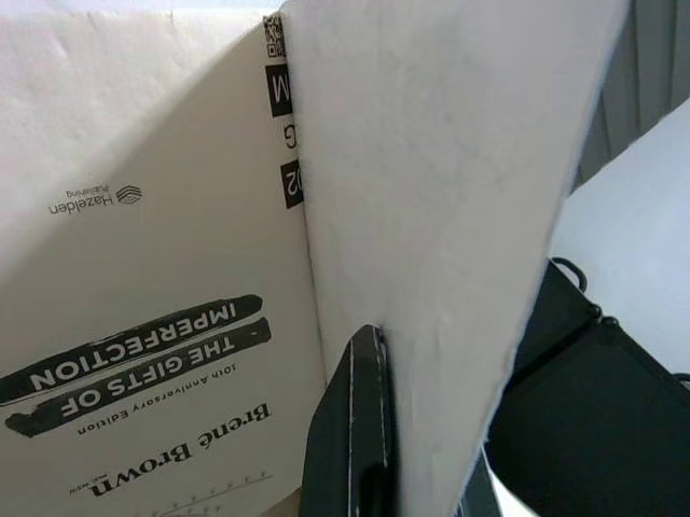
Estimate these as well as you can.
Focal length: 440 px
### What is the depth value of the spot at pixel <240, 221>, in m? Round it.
about 0.12 metres

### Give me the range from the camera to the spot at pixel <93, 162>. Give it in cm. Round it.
about 10 centimetres

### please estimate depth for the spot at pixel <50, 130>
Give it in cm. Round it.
about 9 centimetres

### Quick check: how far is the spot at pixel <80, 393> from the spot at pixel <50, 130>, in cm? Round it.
about 7 centimetres

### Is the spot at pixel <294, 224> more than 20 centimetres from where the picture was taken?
no

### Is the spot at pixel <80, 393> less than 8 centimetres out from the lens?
no

